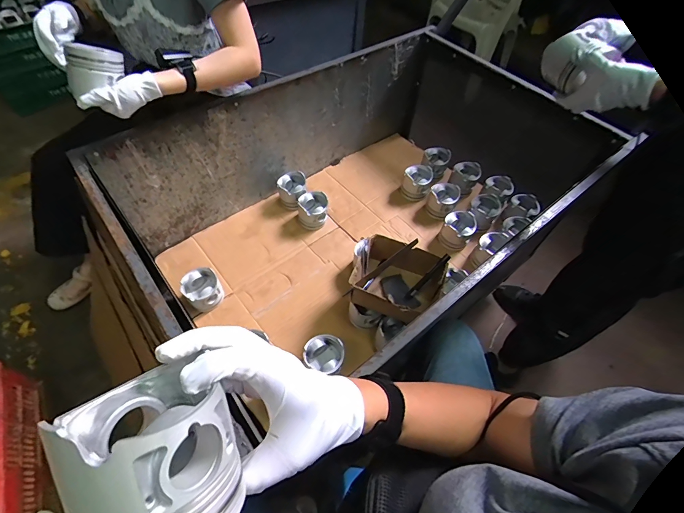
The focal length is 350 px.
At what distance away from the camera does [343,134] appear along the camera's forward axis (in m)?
1.19

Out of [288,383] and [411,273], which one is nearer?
[288,383]

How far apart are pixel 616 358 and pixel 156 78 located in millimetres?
1522

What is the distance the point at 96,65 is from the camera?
635mm

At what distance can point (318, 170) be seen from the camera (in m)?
1.23

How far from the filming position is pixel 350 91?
42.57 inches

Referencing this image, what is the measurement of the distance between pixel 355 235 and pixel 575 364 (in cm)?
89.3

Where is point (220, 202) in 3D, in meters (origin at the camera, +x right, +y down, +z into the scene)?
(-0.366, -0.163, 1.051)

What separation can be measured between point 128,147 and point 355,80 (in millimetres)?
657

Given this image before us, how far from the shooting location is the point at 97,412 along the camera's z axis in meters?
0.22

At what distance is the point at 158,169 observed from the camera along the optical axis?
854 mm

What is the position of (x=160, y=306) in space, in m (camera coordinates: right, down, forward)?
(-0.279, 0.077, 0.538)

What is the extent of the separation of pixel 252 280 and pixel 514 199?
827mm

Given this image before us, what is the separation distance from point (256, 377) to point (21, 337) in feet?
4.54

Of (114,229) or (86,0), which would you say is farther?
(86,0)

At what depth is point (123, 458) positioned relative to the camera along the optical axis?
17.1cm

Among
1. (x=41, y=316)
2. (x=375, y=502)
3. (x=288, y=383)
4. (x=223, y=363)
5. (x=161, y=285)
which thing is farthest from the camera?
(x=41, y=316)

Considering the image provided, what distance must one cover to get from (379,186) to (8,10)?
6.418 feet

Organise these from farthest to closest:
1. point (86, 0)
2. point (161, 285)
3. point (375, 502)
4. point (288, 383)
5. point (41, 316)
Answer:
point (41, 316)
point (86, 0)
point (161, 285)
point (375, 502)
point (288, 383)

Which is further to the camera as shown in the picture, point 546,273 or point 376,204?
point 546,273

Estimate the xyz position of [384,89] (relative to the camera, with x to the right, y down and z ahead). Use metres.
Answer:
(0.140, -0.554, 1.163)

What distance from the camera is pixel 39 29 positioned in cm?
65.7

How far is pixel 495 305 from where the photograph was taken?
1.31 meters
